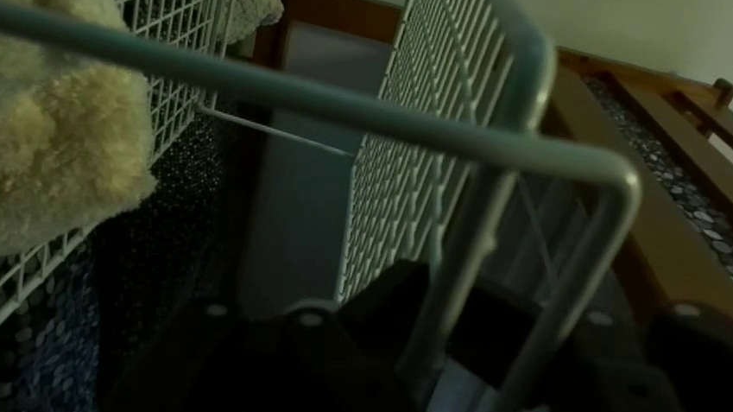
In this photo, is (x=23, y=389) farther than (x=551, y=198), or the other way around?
(x=551, y=198)

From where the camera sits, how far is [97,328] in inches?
40.23

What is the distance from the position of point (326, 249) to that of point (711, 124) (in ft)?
2.744

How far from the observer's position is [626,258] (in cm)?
65.7

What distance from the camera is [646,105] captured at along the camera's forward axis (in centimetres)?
113.6

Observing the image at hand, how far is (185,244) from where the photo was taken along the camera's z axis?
3.105ft

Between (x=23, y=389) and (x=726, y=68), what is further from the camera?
(x=726, y=68)

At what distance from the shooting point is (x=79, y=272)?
2.834ft

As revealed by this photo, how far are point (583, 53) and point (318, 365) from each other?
1.369m

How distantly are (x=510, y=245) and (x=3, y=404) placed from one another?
82.6cm

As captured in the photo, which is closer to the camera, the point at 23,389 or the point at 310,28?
the point at 23,389

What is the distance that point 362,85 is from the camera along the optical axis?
1.392 metres

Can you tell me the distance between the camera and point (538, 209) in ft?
3.566

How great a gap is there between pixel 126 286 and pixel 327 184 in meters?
0.623

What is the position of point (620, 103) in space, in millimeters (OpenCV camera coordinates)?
(441, -180, 1167)

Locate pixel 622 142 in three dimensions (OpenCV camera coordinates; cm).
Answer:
(35.5, -8.9, 92.9)

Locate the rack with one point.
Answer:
[298, 96]

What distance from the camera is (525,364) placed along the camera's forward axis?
135 mm
